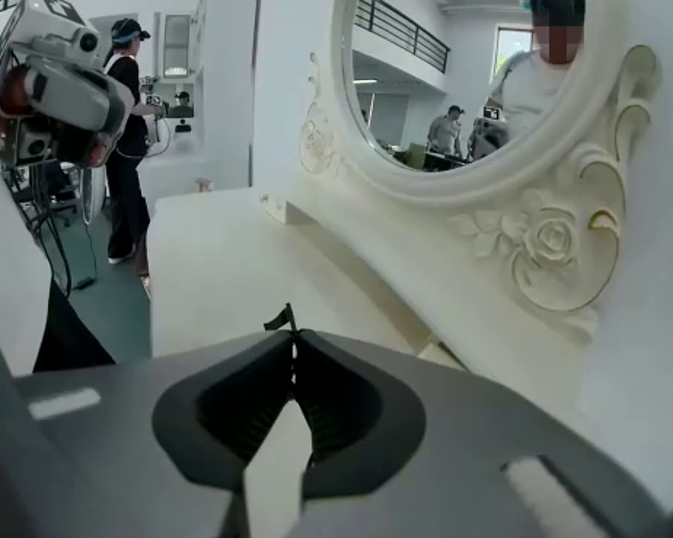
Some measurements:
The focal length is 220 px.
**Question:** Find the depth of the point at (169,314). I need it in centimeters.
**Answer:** approximately 26.6cm

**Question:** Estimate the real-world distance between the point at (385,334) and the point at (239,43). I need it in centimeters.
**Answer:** approximately 131.8cm

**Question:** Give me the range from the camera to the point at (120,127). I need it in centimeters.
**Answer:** approximately 8.7cm

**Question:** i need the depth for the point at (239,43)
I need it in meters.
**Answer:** approximately 0.653m

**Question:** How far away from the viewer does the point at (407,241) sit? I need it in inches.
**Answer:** approximately 14.3in

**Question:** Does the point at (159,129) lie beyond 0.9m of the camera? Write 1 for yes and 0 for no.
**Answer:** 1

